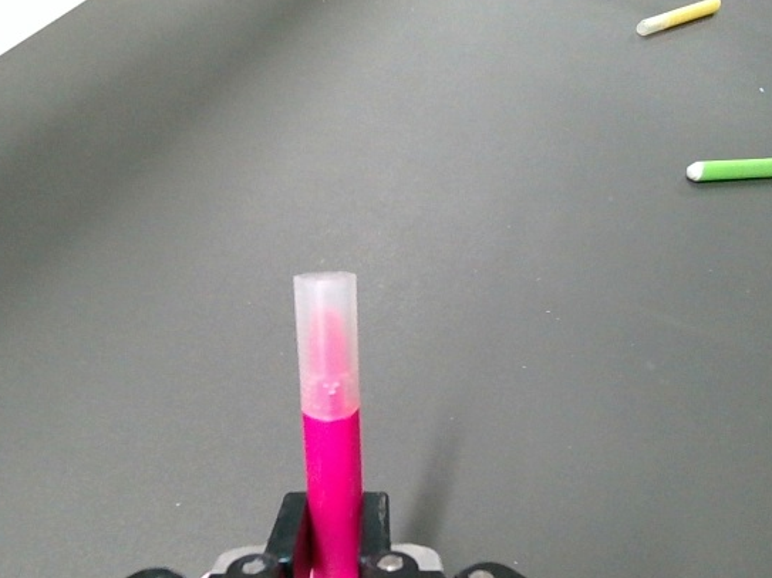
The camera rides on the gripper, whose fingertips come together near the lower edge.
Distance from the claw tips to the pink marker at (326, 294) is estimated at 8.0 cm.
